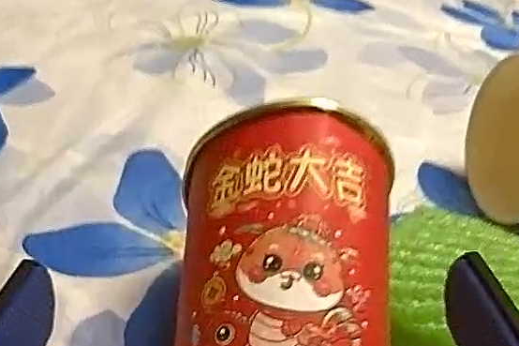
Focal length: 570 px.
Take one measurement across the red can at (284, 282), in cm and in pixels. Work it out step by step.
Real size ≈ 5.1 cm
Opposite edges: (182, 278), (387, 287)
Size in the image = √((387 − 182)² + (287 − 278)²) = 205 px
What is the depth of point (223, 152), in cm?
15.4
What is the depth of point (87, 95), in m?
0.281
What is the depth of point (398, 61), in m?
0.346
